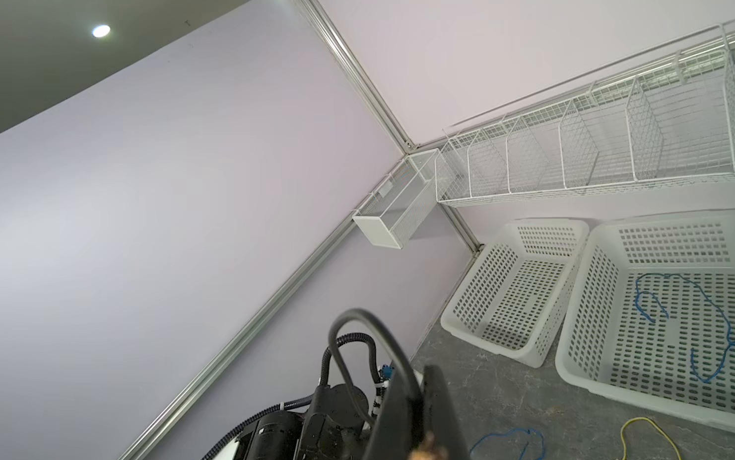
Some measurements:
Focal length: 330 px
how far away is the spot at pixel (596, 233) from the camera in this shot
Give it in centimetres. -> The spot at pixel (596, 233) sits about 66.4 cm away.
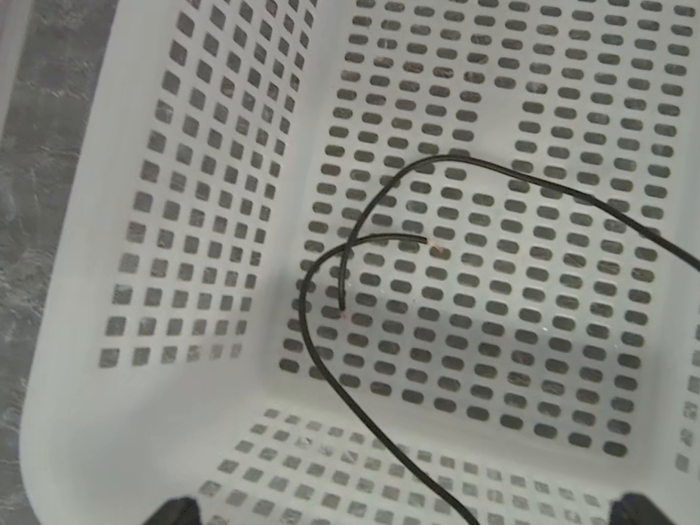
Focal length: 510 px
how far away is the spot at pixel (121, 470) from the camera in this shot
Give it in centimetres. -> The spot at pixel (121, 470) sits about 17.7 cm away.
